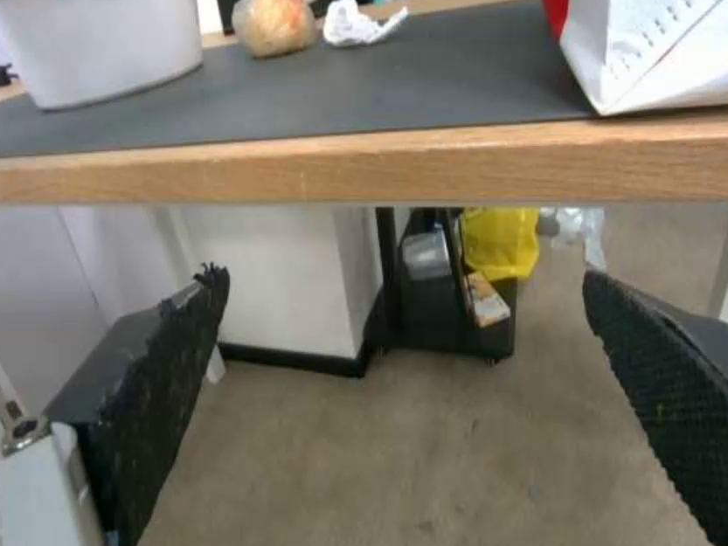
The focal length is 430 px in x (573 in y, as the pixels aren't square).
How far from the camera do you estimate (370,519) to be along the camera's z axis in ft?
3.515

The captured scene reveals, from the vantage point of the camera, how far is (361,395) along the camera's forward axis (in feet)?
4.403

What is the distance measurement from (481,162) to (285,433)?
120.5 centimetres

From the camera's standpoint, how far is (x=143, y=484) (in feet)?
0.288

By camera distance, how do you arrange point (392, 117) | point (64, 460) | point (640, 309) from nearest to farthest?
1. point (64, 460)
2. point (640, 309)
3. point (392, 117)

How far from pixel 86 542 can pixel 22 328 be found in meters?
1.450

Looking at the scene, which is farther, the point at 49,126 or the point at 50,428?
the point at 49,126

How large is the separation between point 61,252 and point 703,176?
5.219 ft

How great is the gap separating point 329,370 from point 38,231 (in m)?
0.923

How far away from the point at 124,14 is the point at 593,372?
126.7 centimetres

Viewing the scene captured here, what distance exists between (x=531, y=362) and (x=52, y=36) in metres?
1.252

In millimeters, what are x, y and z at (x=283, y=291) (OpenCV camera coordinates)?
(-250, 43, 1342)

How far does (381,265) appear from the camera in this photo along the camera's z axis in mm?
1517

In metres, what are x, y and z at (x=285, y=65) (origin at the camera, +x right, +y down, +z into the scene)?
(-0.080, -0.161, 0.443)

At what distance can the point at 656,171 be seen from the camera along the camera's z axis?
182 millimetres

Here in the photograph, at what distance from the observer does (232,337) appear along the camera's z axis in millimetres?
1501

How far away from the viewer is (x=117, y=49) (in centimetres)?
44.3

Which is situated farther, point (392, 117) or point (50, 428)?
point (392, 117)

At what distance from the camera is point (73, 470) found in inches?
2.88

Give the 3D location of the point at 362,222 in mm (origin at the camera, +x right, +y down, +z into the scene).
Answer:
(-4, -120, 1358)

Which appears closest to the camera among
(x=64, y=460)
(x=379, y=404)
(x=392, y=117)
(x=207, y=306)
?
(x=64, y=460)

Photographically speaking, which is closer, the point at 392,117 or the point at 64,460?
the point at 64,460

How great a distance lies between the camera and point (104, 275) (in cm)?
142.5
